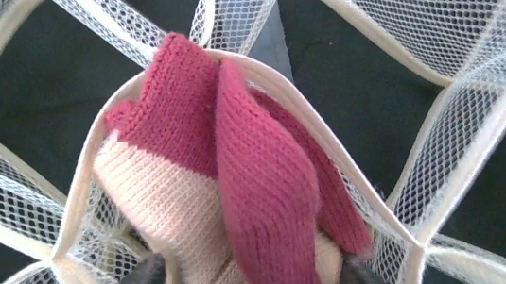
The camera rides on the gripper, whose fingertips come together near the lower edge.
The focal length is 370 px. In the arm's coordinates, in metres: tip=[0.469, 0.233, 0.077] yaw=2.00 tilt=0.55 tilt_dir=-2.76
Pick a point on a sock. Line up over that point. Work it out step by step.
Sock: at (269, 180)
Going straight down, the gripper lands at: (251, 274)
Error right in the picture: about 0.002 m
Error up in the picture: about 0.024 m
Picture right, in the arm's axes = (cos(yaw), sin(yaw)) = (cos(2.00), sin(2.00)) = (-0.416, 0.909)
Picture up, in the arm's axes = (-sin(yaw), cos(yaw)) = (-0.909, -0.416)
Move = error right * picture right + error up * picture up = 0.002 * (-0.416, 0.909) + 0.024 * (-0.909, -0.416) = (-0.023, -0.008) m
Goal = tip + move = (0.469, 0.233) + (-0.023, -0.008) = (0.446, 0.225) m
Distance to move = sqrt((-0.023)^2 + (-0.008)^2) = 0.024 m
Lined up already (within 0.02 m)? 0.024 >= 0.02, so no
